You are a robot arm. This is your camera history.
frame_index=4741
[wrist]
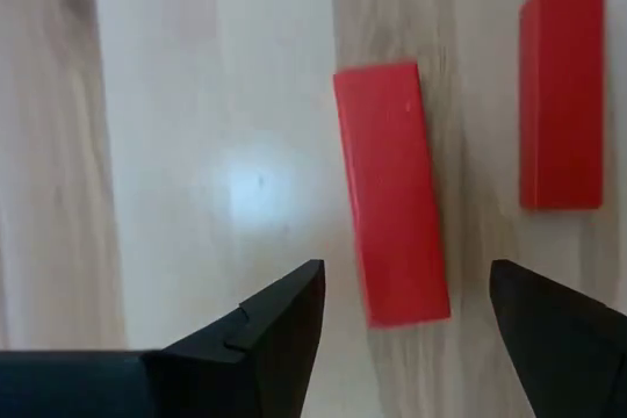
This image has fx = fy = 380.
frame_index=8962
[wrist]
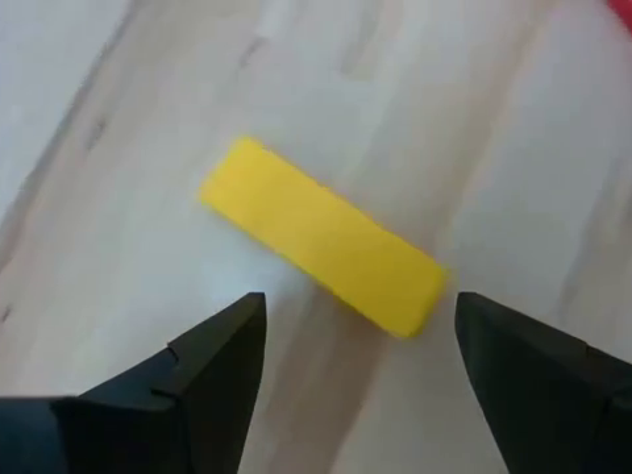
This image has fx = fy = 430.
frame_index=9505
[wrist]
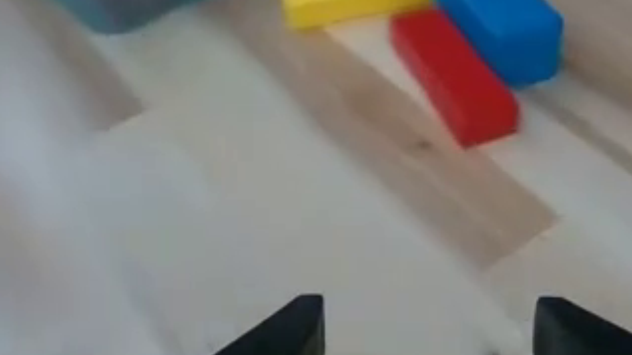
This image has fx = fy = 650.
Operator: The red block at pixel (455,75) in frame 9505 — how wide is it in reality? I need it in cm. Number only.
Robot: 2.7
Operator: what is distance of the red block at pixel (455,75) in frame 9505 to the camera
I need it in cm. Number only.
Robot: 26.0
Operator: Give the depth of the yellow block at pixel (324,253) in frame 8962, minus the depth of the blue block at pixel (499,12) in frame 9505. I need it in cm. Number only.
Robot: -13.9
